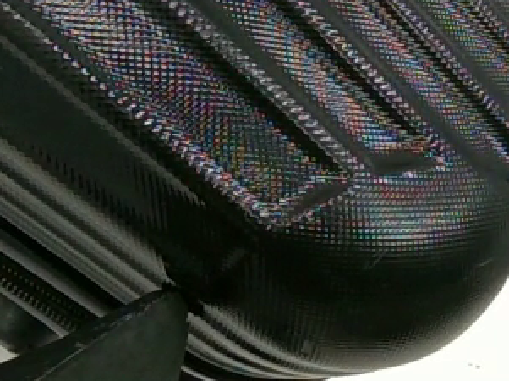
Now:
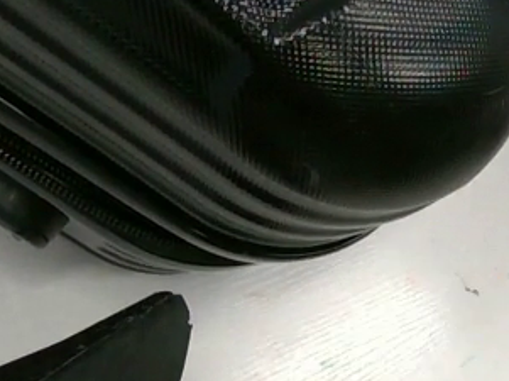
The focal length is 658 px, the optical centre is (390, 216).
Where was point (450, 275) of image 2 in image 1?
[453, 348]
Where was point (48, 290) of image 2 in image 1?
out of view
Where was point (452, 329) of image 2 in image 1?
out of view
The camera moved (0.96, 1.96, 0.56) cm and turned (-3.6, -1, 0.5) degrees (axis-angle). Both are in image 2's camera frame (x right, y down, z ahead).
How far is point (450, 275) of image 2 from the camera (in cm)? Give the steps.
Match in image 1: (453, 348)
Lens distortion: small
Corrected for the turn = (453, 348) rotated by (3.6, 1, -0.5) degrees = (465, 305)
Shift in y = 305 - 275 = 30 px
Pixels from centre = 305 - 216 = 89 px
Depth = (focal length · move down - pixels from centre · move ahead) / shift = (658 · 1.96 - 89 · 0.56) / 30 = (1289.68 - 49.84) / 30 = 1239.84 / 30 = 41.3 cm
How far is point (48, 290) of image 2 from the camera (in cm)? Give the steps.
Match in image 1: out of view, so can't triangulate
Depth ≈ 28.6 cm
